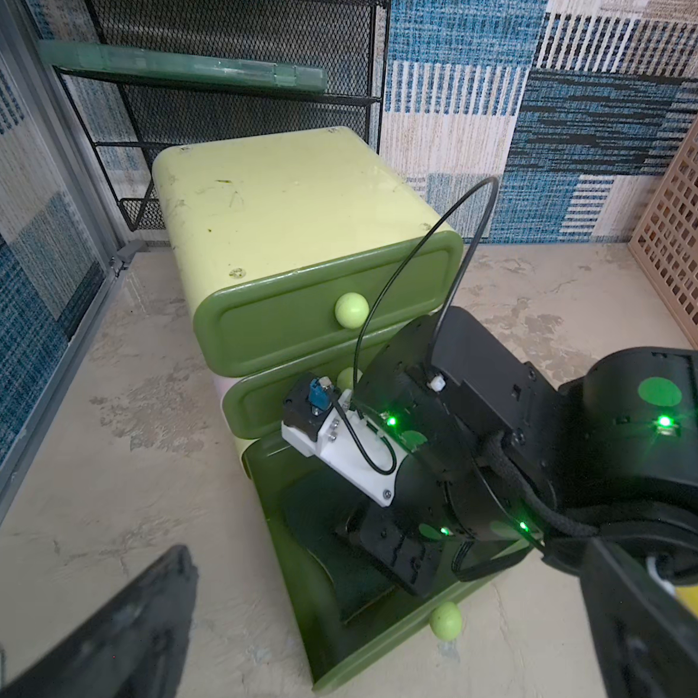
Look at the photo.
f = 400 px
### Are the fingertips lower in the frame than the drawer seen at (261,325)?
Yes.

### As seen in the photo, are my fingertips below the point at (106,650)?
No.

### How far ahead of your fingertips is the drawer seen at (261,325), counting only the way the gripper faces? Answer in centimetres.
18.4 centimetres forward.

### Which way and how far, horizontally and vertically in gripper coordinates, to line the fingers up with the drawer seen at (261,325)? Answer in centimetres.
The gripper should go 9.1 centimetres left and 2.5 centimetres down.

